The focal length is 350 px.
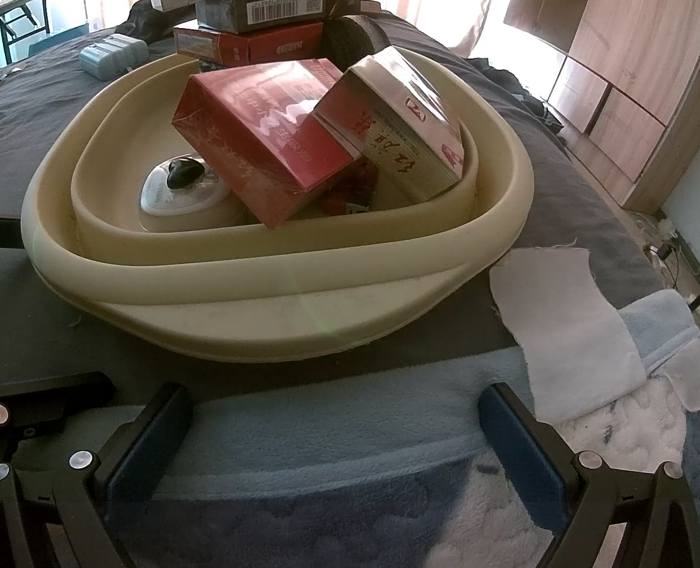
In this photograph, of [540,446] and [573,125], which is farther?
[573,125]

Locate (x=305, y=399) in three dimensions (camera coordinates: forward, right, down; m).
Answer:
(0.130, -0.017, 0.044)

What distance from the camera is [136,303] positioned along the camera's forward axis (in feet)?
0.32

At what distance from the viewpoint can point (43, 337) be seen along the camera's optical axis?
13.0 cm

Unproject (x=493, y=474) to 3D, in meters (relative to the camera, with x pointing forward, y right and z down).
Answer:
(0.118, 0.058, 0.076)

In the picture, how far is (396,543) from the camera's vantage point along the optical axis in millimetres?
100

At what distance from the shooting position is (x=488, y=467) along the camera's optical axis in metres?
0.12

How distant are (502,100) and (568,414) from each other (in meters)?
0.38

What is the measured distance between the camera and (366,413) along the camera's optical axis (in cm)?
13.0

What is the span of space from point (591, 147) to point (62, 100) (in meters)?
2.13

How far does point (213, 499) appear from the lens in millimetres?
99

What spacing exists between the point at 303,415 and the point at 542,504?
3.51 inches

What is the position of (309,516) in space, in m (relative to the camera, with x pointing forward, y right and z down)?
(0.103, -0.013, 0.081)

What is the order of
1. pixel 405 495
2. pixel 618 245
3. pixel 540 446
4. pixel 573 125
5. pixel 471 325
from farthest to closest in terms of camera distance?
1. pixel 573 125
2. pixel 618 245
3. pixel 471 325
4. pixel 405 495
5. pixel 540 446

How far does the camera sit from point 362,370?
141mm

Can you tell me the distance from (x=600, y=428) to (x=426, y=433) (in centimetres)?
9.4

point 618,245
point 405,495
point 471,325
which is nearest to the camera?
point 405,495

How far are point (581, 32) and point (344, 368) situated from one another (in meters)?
2.59

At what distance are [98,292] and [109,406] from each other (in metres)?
0.06

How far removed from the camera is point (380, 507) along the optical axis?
0.11 metres

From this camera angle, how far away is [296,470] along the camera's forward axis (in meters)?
0.11

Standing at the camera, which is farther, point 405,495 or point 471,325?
point 471,325
